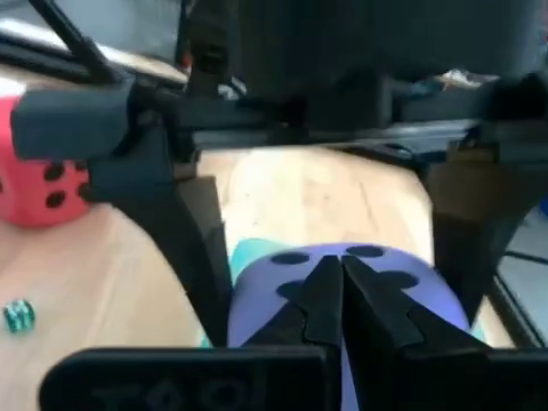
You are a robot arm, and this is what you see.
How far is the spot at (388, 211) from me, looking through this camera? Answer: About 0.506 meters.
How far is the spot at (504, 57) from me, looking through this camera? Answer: About 0.062 meters.
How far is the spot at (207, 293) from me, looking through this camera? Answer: About 0.133 meters.
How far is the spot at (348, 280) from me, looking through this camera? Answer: About 0.088 meters.
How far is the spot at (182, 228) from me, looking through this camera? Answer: About 0.122 meters.
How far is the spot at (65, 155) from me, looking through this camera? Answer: About 0.112 meters.
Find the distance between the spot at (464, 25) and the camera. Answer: The camera is 0.060 meters from the spot at (464, 25).
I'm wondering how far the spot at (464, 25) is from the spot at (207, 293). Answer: 0.110 meters or so.
